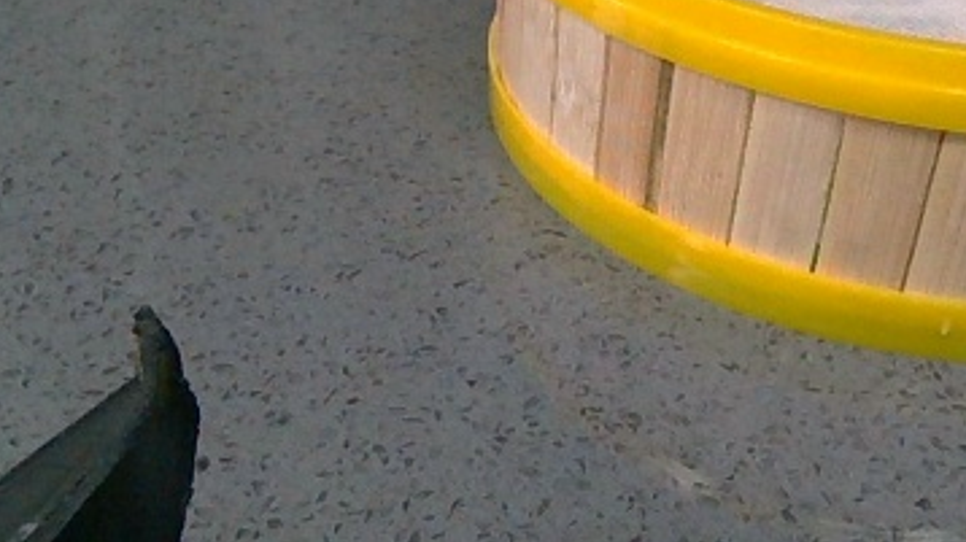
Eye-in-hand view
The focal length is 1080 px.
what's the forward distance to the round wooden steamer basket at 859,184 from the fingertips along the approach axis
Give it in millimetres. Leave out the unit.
98

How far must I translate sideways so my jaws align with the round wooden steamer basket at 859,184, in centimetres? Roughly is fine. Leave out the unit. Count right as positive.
5

